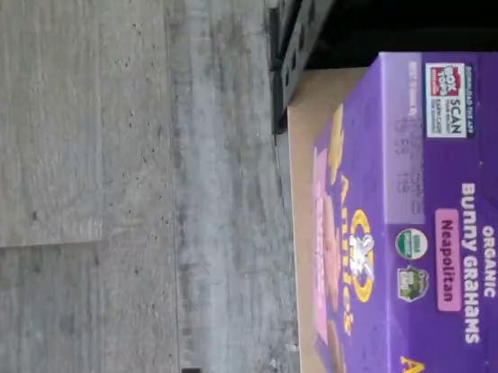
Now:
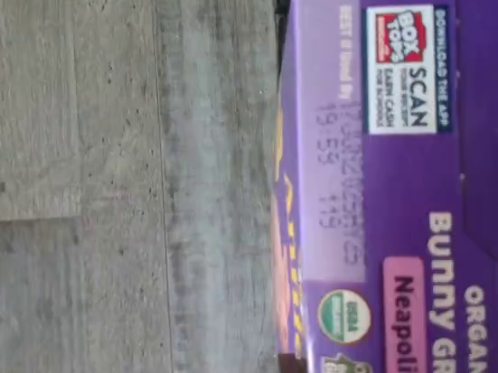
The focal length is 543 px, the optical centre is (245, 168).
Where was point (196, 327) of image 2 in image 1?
[202, 339]
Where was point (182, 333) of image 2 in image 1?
[188, 344]
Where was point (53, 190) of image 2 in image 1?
[79, 217]
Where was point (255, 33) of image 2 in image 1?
[253, 87]
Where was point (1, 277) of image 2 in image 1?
[29, 295]
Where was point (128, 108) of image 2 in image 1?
[145, 148]
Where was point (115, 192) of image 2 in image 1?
[132, 220]
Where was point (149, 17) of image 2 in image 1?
[164, 73]
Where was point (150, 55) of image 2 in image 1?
[165, 104]
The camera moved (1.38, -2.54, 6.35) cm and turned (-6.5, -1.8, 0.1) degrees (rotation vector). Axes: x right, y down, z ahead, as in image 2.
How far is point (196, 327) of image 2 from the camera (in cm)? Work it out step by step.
Same point in image 1: (202, 339)
Lens distortion: small
Without the rotation = (202, 339) rotated by (6.5, 1.8, -0.1) degrees = (220, 273)
Disparity in y = 273 - 327 = -54 px
Pixels from centre = 273 - 168 = 105 px
Depth = (focal length * move down - pixels from centre * move ahead) / disparity = (543 * (-2.54) - 105 * 6.35) / (-54) = (-1379.22 - 666.75) / (-54) = -2045.97 / (-54) = 37.9 cm
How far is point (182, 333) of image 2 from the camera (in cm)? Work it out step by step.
Same point in image 1: (188, 344)
Lens distortion: small
Without the rotation = (188, 344) rotated by (6.5, 1.8, -0.1) degrees = (207, 278)
Disparity in y = 278 - 333 = -55 px
Pixels from centre = 278 - 168 = 110 px
Depth = (focal length * move down - pixels from centre * move ahead) / disparity = (543 * (-2.54) - 110 * 6.35) / (-55) = (-1379.22 - 698.5) / (-55) = -2077.72 / (-55) = 37.8 cm
